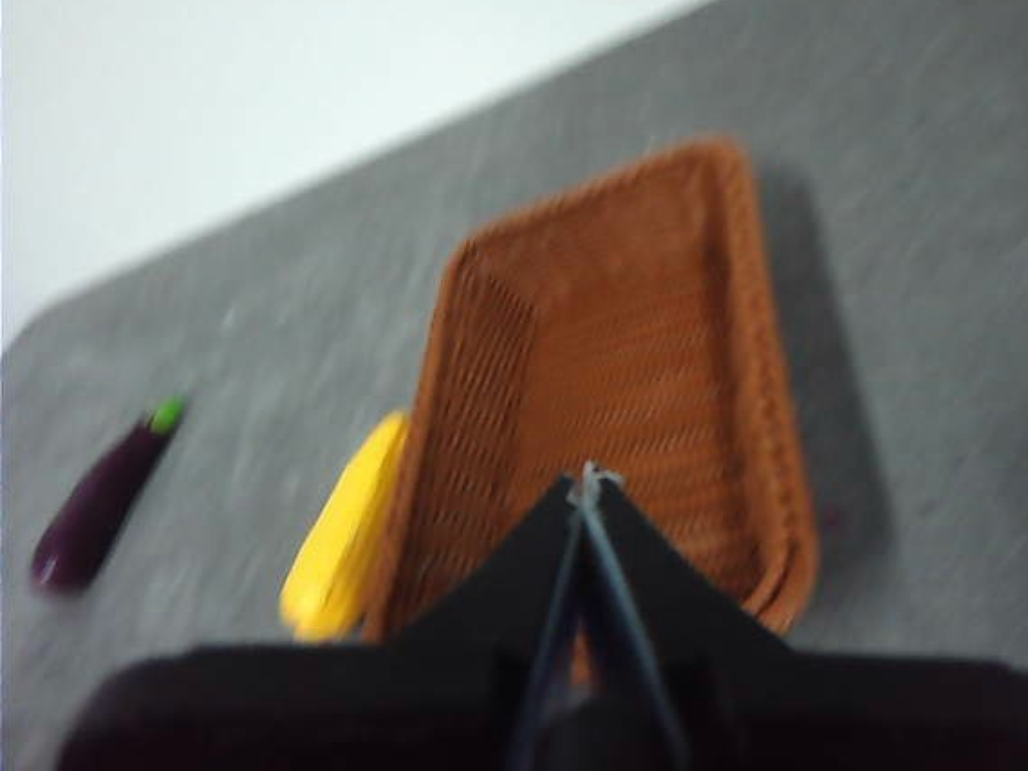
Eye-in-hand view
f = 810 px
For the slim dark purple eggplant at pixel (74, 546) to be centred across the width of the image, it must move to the right.
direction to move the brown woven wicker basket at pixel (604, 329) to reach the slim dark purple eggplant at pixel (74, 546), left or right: left
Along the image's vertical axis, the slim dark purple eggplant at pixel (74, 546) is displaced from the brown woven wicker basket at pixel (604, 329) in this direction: down.
